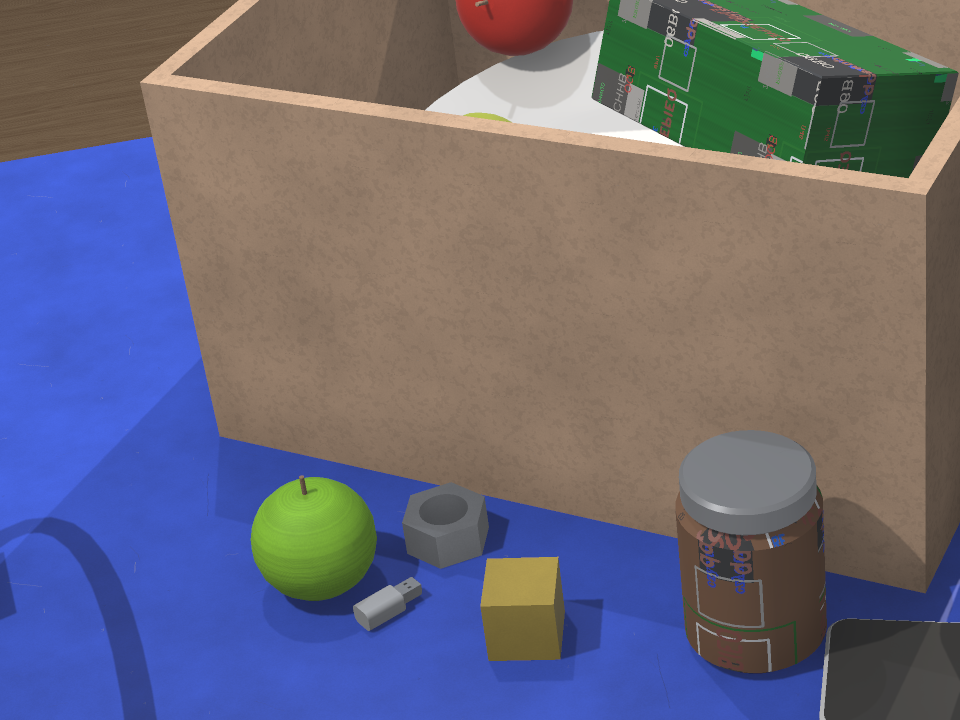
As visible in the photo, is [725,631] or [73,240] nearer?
[725,631]

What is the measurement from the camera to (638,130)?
121.4 centimetres

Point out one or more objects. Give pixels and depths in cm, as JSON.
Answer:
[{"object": "nut", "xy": [445, 525], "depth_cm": 109.7}, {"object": "jar", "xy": [751, 551], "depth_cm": 96.5}]

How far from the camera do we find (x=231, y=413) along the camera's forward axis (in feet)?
3.94

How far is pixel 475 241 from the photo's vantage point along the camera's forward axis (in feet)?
3.45

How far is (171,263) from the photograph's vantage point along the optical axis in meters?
1.38

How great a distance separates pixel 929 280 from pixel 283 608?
35.9 cm

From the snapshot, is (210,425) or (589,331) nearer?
(589,331)

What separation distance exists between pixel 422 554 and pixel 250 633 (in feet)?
0.31

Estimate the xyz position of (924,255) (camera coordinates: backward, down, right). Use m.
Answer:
(-0.939, -0.045, 0.189)

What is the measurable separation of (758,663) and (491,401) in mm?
198

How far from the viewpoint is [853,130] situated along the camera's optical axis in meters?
1.03

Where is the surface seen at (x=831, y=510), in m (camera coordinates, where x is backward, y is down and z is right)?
(-1.044, 0.071, 0.167)

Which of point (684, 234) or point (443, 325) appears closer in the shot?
point (684, 234)

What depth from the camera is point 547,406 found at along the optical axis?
1.09 metres

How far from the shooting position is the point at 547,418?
109.5cm

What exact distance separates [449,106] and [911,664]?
1.447 feet

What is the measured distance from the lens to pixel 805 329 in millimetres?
990
